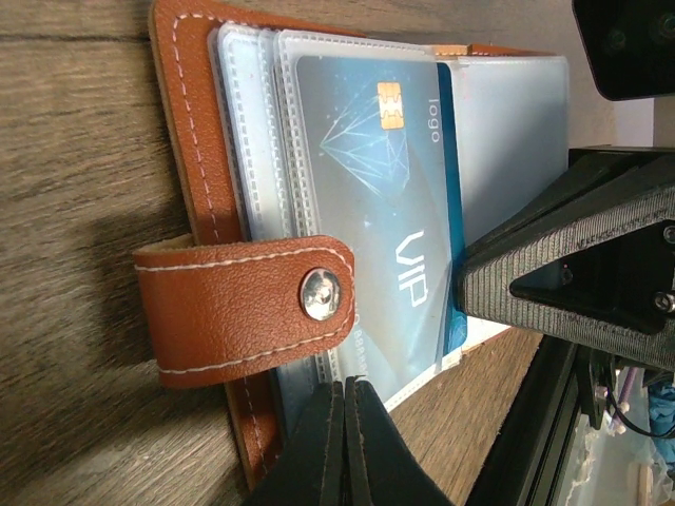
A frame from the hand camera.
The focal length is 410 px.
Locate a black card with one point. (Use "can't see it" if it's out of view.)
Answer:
can't see it
